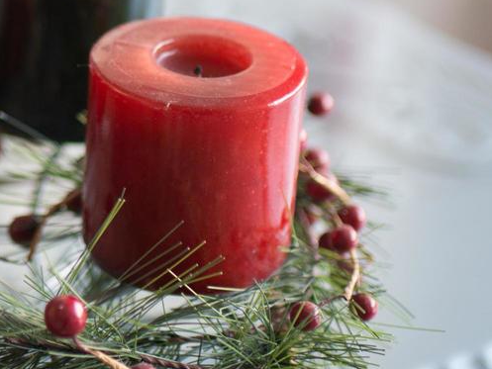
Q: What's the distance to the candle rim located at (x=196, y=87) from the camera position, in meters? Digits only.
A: 0.635
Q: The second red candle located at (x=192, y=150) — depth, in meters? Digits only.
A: 0.631
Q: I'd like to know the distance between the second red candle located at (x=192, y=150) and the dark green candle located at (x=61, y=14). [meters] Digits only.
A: 0.111
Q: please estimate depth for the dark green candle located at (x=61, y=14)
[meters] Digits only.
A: 0.725
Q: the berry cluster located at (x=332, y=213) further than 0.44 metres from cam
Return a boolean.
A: True
